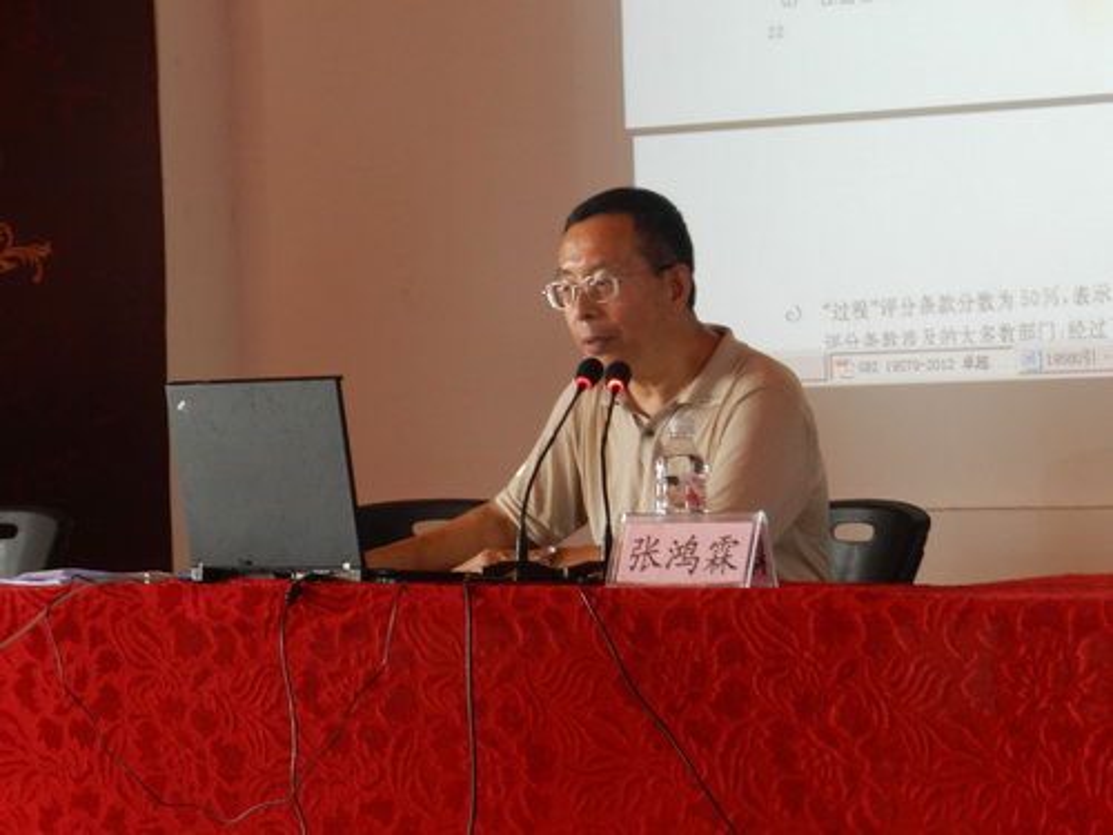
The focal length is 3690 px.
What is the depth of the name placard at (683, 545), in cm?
463.0
